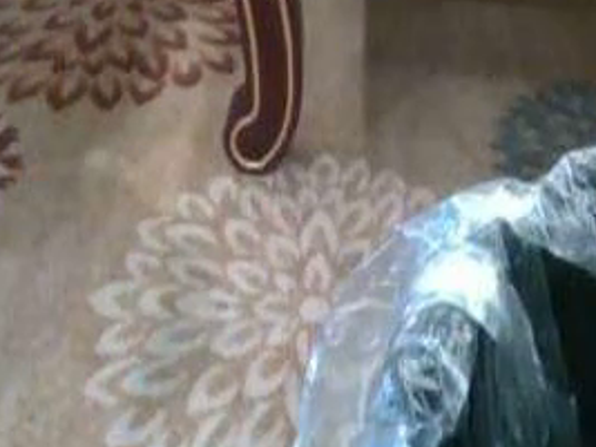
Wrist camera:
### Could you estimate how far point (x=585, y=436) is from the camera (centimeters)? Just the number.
23.7

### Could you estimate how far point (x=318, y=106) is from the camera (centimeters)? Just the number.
99.3

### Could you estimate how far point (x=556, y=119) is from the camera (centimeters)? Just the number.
98.3

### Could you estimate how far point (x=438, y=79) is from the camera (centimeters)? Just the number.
104.8

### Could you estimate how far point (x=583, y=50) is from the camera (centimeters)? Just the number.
111.3

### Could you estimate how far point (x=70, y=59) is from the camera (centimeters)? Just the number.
105.7

